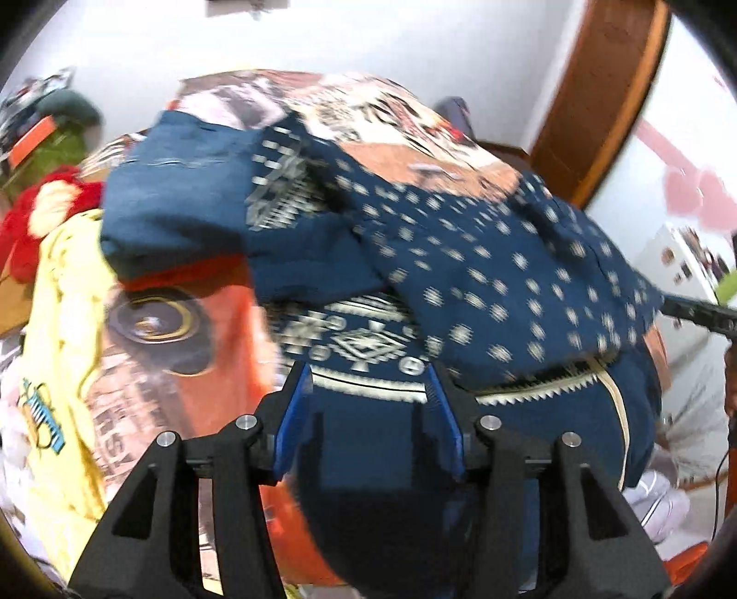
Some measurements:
what depth is point column 480, row 278 at
In inches, please. A rough figure will do.
Roughly 8 inches.
Which of these two is further from the camera: point column 587, row 147, point column 349, row 404?
Point column 587, row 147 is more distant.
From the camera's viewpoint, is point column 183, row 318 closer in than point column 186, row 445? Return a boolean.
False
Give the depth of point column 362, row 309 relative to the camera. In inches, please. A rough figure will do.
About 8 inches from the camera.
how far is it point column 349, row 404 to point column 186, row 445
In inches, please. A rough figure will do.
Roughly 4 inches.
Work out how far point column 163, row 247 is from the camera's viewpoint. In inches, please. A rough figure will do.
Depth: 8 inches.
Point column 183, row 318 and point column 587, row 147: distance? In inches, please. A rough figure will do.
Around 86 inches.
